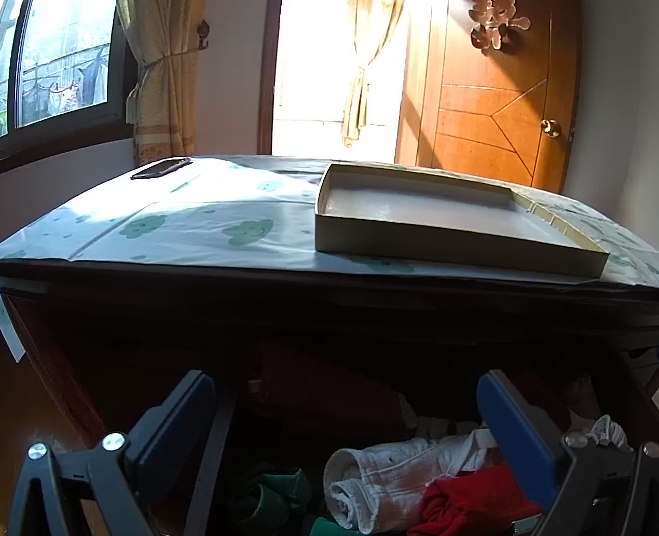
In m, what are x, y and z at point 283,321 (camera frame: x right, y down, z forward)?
(-0.033, 0.038, 0.225)

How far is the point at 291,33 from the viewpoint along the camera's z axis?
7.658ft

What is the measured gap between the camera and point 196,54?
0.91m

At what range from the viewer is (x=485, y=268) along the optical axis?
0.23 meters

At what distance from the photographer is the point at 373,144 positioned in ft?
10.10

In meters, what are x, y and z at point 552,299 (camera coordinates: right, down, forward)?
(0.183, 0.024, 0.214)

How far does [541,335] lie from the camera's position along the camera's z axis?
0.23 m

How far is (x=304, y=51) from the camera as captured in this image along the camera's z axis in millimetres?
2464

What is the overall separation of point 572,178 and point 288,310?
1159 millimetres

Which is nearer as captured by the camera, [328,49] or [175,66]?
[175,66]

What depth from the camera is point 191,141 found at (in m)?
1.04

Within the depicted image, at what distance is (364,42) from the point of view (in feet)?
8.30

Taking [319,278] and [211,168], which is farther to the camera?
[211,168]

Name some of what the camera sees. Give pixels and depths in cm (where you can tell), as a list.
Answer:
- carved wooden door (504, 83): 94.5 cm
- dark phone (160, 168)
- shallow cardboard tray (437, 244): 23.8 cm
- dark wooden dresser (302, 312): 22.1 cm
- rolled white garment (385, 478): 15.8 cm

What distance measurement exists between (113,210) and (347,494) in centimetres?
39.8

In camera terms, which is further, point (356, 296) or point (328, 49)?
point (328, 49)

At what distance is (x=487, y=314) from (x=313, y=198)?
24.8 centimetres

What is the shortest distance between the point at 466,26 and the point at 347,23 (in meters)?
1.93
